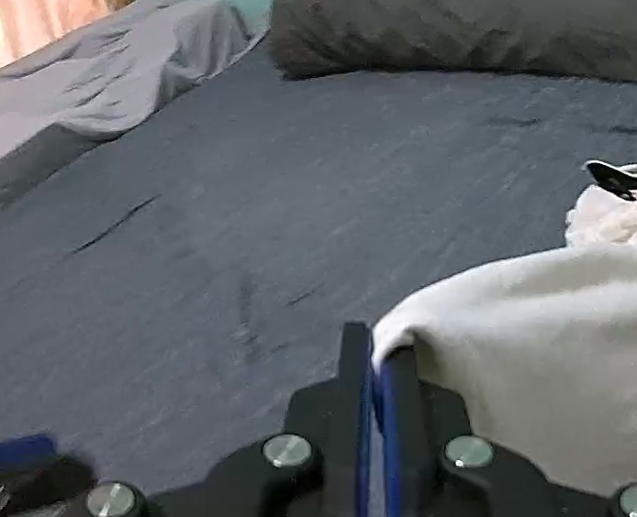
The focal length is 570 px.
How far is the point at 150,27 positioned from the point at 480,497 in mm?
1478

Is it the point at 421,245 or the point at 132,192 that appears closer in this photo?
the point at 421,245

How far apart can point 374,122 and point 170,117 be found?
1.598ft

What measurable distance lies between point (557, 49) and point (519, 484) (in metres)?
0.82

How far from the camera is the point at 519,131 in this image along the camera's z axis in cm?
68.2

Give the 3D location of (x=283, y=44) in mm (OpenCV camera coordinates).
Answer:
(-75, -419, 1060)

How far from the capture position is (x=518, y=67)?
80.4 cm

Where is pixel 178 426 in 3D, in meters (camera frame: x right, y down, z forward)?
(-0.124, 0.149, 0.474)

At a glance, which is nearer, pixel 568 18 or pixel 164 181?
pixel 568 18

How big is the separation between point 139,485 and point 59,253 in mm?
463

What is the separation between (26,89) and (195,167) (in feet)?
2.15

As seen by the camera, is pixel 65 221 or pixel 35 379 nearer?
pixel 35 379

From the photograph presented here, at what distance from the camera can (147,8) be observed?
145.0 centimetres

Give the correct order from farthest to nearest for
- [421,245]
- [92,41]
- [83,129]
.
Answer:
[92,41]
[83,129]
[421,245]

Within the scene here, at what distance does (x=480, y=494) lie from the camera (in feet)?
0.24

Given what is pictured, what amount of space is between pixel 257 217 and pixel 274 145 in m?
0.20

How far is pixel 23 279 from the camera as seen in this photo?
29.98 inches

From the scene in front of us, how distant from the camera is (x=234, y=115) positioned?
1.01 metres

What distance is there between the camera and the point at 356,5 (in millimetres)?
932

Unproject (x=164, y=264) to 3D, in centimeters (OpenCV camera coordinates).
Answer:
(-18.9, 1.0, 67.9)

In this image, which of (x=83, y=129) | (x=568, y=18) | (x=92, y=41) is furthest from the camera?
(x=92, y=41)

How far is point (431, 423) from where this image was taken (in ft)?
0.30

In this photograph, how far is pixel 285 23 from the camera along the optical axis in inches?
40.80
